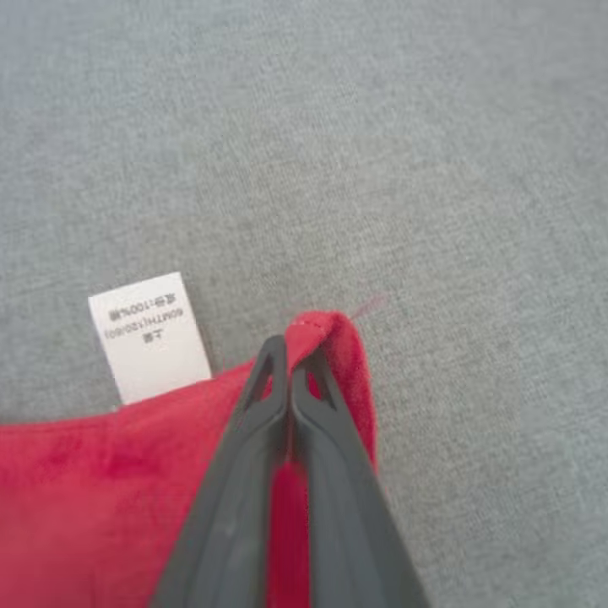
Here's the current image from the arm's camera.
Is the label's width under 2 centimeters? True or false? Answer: false
